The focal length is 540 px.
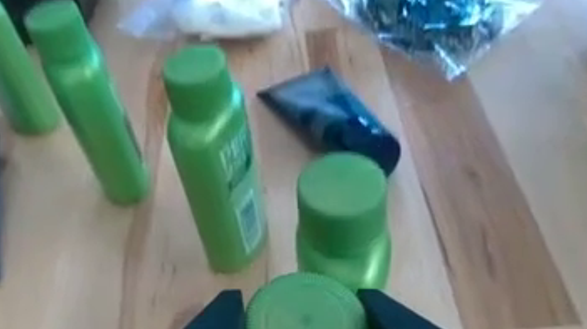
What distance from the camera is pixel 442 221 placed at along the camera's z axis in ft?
0.806

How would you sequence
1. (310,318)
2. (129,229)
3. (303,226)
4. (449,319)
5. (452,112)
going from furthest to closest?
(452,112) → (129,229) → (449,319) → (303,226) → (310,318)

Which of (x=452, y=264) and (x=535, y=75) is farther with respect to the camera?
(x=535, y=75)

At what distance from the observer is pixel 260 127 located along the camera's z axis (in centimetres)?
30.4

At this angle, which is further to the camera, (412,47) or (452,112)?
(412,47)

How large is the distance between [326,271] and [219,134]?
2.83 inches

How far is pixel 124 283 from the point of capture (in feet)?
0.773

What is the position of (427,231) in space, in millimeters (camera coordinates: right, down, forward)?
(59, 30, 243)

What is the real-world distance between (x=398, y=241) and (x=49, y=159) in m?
0.199

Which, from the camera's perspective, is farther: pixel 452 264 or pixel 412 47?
pixel 412 47

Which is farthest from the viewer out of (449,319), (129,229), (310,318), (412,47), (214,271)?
(412,47)

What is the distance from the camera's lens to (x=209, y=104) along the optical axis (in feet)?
0.597

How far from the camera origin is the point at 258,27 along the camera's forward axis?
1.172 feet

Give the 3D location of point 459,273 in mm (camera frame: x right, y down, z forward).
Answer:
(68, 45, 225)

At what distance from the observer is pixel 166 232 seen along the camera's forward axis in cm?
25.5

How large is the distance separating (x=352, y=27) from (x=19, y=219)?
0.774 ft

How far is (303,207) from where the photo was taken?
13.3cm

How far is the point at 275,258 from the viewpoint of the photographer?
0.239 m

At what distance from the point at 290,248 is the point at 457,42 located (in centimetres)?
17.3

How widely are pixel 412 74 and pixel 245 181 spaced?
156 mm

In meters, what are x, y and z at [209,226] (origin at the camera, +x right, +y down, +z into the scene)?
(-0.034, 0.025, 0.215)

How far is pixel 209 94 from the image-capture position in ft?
0.590
